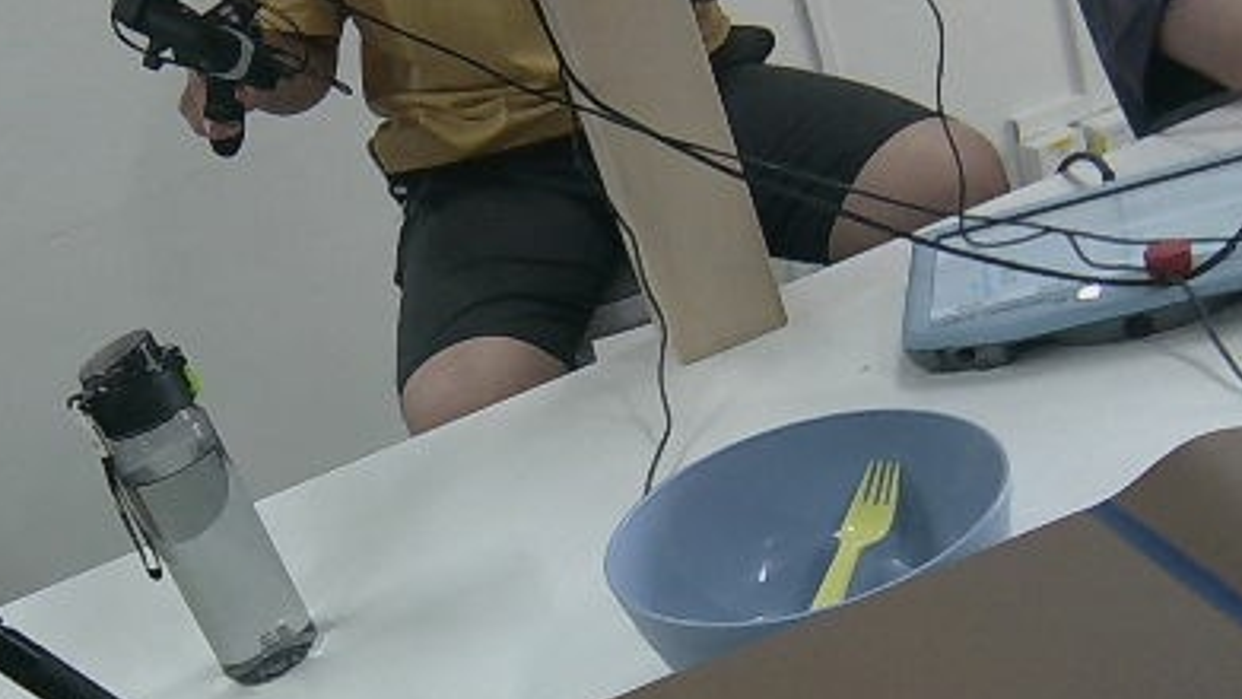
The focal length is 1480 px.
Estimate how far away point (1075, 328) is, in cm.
94.1
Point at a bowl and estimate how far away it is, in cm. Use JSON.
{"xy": [716, 563], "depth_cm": 75.8}
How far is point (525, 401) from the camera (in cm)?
122.7
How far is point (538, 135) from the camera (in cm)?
151.5
